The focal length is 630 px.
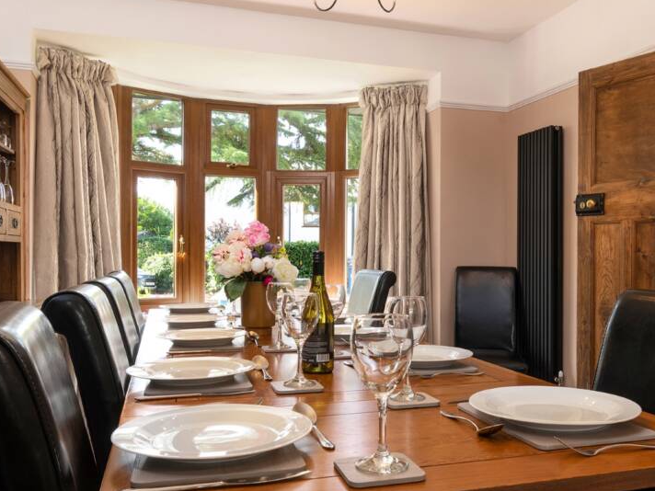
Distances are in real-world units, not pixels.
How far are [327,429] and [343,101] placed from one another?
4.27 metres

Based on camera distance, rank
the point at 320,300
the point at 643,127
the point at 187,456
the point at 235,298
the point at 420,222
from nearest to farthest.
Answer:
the point at 187,456, the point at 320,300, the point at 235,298, the point at 643,127, the point at 420,222

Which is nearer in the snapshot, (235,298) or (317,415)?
(317,415)

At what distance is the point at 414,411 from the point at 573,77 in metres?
3.19

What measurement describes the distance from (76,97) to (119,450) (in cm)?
351

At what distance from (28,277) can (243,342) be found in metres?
2.22

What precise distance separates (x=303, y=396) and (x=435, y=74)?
3.55 meters

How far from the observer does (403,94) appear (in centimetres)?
459

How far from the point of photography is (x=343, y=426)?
41.6 inches

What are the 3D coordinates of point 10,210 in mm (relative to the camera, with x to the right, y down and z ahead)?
(-1573, -174, 3292)

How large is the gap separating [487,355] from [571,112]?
5.14 feet

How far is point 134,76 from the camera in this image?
15.0 feet

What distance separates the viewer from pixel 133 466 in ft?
2.84

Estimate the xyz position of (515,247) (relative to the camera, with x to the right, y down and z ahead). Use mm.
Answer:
(1314, 16, 4330)

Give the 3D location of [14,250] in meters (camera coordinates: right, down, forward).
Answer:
(-1.65, 0.03, 3.48)

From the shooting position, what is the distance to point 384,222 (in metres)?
4.64

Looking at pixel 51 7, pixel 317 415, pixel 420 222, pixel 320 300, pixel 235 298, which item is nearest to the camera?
pixel 317 415

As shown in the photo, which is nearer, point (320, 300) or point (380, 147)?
point (320, 300)

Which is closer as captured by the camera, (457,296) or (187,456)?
(187,456)

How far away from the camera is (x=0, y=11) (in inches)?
144

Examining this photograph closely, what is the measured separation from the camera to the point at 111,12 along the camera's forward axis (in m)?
3.80

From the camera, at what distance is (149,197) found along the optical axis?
4.80m

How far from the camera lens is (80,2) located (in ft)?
12.3
